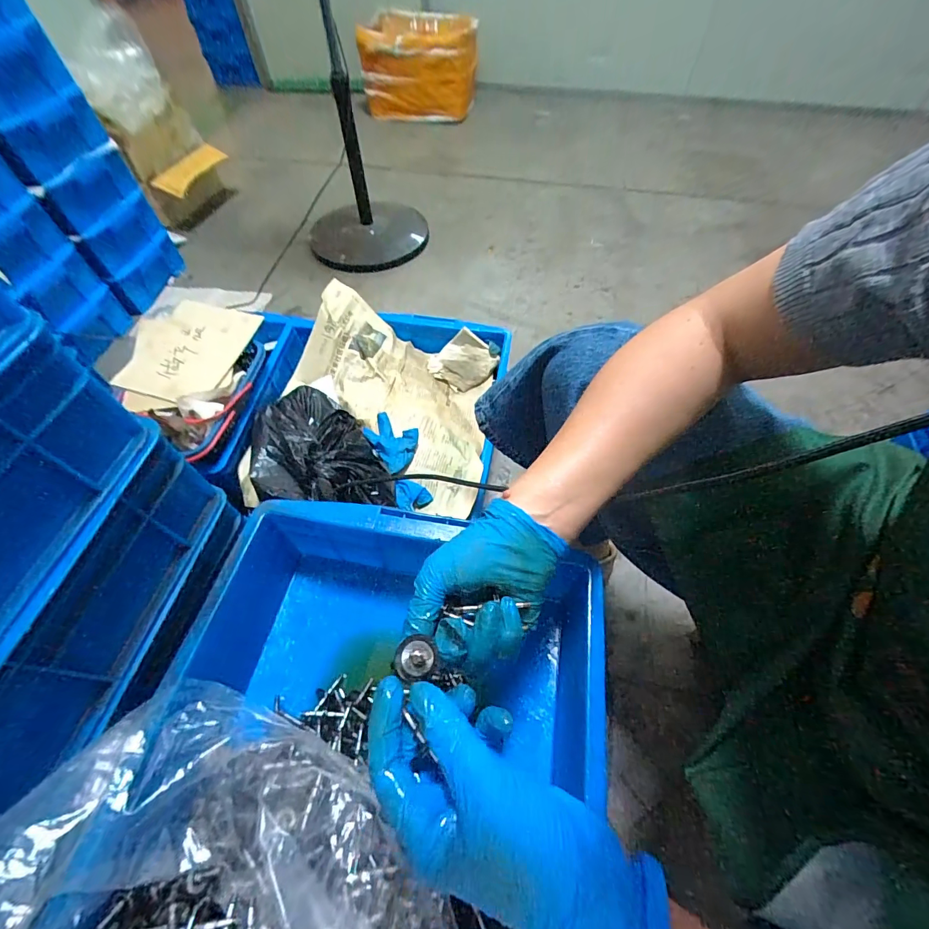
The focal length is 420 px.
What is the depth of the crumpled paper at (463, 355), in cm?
91.5
